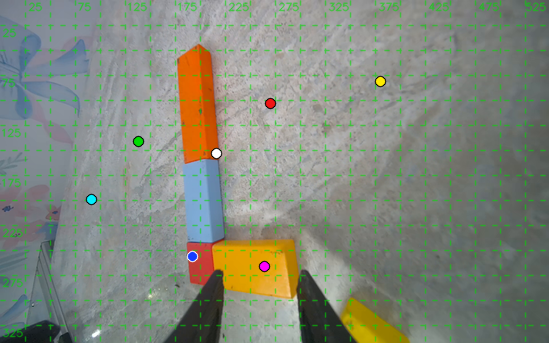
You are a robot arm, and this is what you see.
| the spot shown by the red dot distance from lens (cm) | 14 |
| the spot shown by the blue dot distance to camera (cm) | 15 |
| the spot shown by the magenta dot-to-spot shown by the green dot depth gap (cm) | 11 |
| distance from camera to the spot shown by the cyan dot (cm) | 29 |
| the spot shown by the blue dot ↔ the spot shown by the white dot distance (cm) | 8 |
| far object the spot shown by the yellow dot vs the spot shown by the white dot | spot shown by the white dot |
